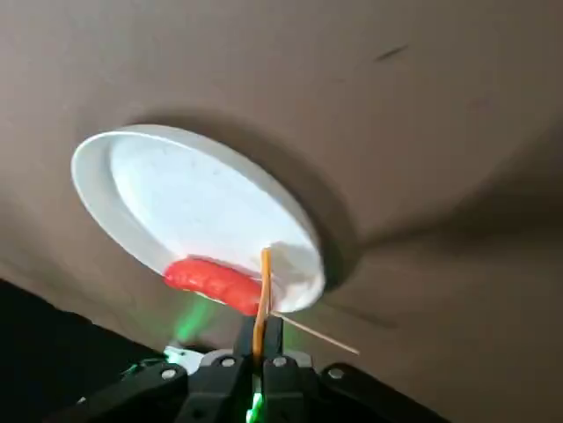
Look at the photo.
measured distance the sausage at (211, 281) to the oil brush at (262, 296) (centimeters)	11
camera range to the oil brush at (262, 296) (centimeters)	17
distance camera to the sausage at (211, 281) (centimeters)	27
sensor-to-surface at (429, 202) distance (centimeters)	16
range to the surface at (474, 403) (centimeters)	32
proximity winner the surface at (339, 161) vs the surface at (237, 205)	surface at (339, 161)
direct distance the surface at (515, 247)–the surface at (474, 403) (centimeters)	23
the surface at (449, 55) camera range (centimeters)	11
